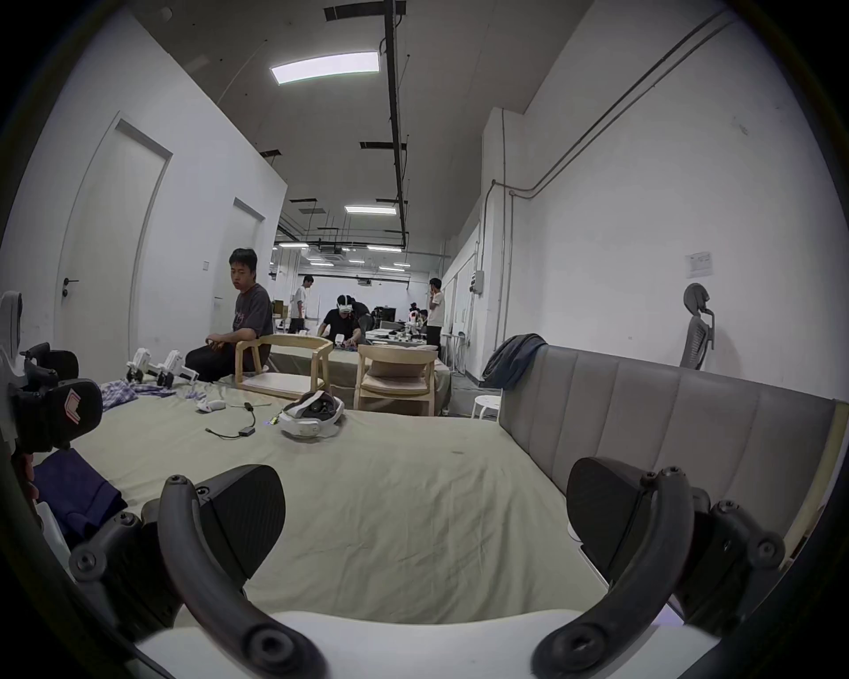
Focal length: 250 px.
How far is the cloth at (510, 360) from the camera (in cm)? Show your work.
Actual size ≈ 25.1 cm
Opposite edges: (490, 387), (531, 333)
Size in the image = sqrt((531 - 490)^2 + (387 - 333)^2) = 68 px
Distance = focal length * actual size / size in the image = 250 * 25.1 / 68 = 92.3 cm
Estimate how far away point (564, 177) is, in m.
2.498
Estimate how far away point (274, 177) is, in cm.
291.6
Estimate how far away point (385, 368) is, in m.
1.745
